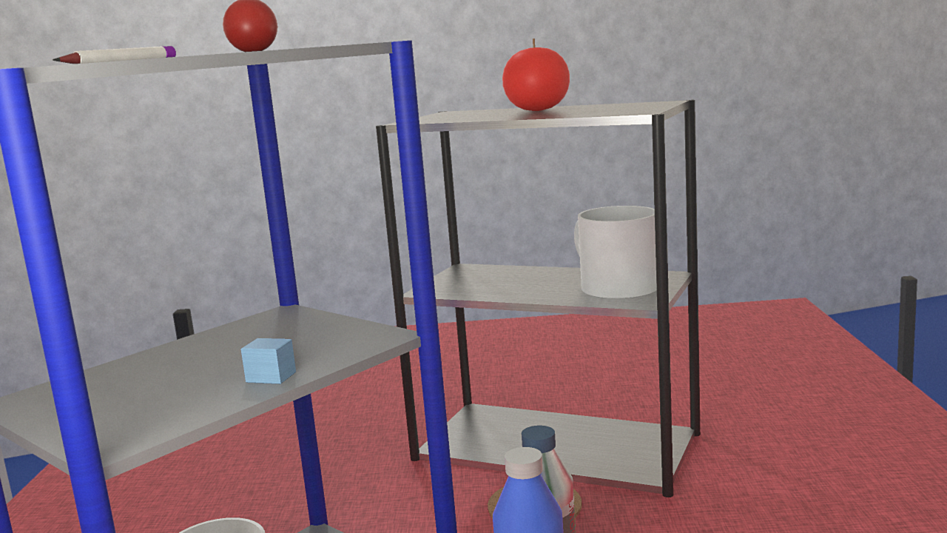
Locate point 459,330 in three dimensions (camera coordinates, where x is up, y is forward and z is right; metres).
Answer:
(-0.088, 1.203, -0.020)

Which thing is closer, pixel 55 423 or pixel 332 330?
pixel 55 423

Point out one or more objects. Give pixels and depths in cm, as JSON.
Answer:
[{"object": "pen", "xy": [118, 55], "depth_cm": 63.4}, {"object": "block", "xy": [268, 360], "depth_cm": 66.8}]

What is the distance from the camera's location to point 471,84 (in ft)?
11.491

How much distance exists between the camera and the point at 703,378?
1277mm

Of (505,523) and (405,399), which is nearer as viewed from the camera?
(505,523)

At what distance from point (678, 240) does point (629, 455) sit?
2.966 m

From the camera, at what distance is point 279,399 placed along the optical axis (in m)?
0.650

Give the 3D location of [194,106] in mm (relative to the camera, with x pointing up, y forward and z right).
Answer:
(592, 3246, -1031)

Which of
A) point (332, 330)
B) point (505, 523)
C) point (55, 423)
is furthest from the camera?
point (332, 330)

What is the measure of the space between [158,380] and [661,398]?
1.676 ft

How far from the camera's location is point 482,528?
92.9 centimetres

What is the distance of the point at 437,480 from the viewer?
78.6 centimetres

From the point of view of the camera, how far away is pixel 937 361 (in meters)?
3.542

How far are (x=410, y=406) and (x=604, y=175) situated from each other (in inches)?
110.01

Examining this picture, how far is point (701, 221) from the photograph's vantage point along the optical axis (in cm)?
390.9

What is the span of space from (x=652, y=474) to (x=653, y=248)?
25.7cm

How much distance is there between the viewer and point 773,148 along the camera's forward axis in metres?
3.925
